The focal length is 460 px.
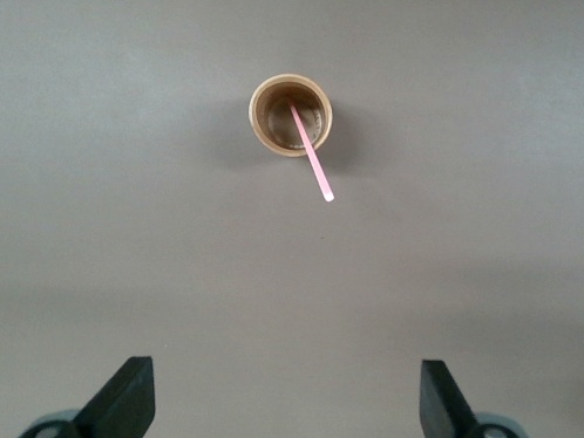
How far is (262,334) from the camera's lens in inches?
24.11

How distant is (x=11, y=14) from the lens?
22.64 inches

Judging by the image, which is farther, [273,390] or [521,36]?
[273,390]

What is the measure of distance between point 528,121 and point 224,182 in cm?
39.0

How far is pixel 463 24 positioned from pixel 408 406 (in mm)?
504

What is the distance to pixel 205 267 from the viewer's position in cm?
60.4

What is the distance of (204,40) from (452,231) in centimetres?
39.3

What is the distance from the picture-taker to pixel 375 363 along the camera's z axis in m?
0.61

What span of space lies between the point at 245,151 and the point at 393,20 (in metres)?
0.24

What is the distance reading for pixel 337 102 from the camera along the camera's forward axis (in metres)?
0.56

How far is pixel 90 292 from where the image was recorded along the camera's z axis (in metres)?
0.62

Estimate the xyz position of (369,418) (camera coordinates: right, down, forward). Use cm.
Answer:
(10.7, 27.3, 61.9)

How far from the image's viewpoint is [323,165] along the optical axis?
0.57 meters

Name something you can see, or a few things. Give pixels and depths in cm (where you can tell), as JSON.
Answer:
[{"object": "wooden cup", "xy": [286, 117]}, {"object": "chopstick", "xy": [314, 162], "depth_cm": 43.6}]

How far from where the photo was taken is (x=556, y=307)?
57.6 cm

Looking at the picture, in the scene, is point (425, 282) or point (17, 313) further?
point (17, 313)

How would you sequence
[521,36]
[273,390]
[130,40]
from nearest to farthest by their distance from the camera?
1. [521,36]
2. [130,40]
3. [273,390]

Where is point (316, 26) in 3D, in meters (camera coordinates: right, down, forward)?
(0.030, -0.237, 0.548)
